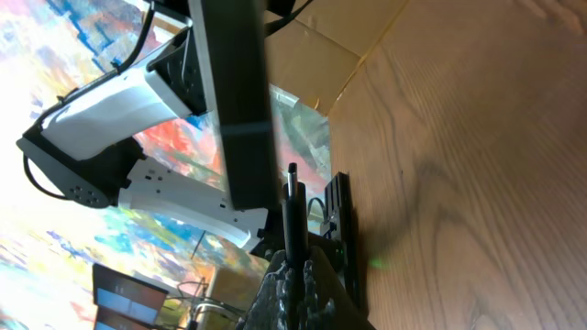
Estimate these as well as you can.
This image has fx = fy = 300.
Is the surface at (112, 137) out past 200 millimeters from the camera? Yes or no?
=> yes
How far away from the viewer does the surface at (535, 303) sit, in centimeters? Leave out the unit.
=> 23.5
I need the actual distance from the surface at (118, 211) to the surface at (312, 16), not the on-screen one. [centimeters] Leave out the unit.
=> 123.8
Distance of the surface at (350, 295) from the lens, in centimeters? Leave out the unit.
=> 42.6
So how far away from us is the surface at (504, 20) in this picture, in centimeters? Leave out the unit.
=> 39.5
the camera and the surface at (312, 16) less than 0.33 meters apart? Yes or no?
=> no
